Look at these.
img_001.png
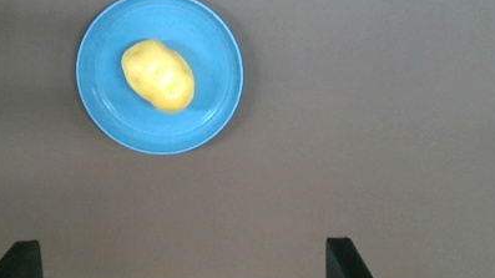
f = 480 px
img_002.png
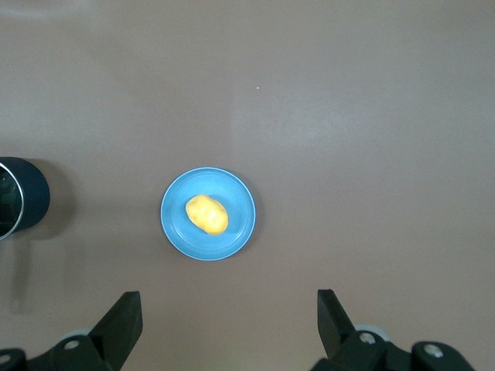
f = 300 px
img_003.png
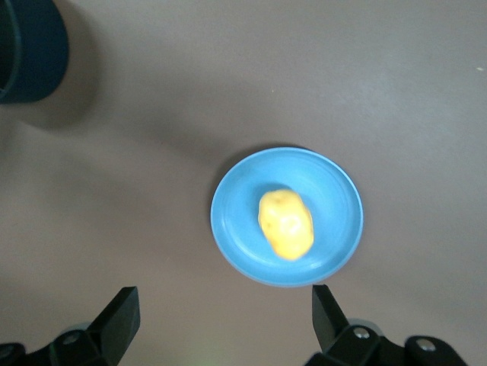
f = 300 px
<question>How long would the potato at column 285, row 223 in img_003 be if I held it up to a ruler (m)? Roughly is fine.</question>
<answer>0.09</answer>
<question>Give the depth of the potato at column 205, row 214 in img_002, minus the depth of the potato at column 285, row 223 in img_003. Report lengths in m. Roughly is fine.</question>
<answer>0.24</answer>
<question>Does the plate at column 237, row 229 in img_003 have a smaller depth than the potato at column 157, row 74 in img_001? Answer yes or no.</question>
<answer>Yes.</answer>
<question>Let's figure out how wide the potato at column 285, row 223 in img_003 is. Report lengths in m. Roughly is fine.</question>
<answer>0.06</answer>
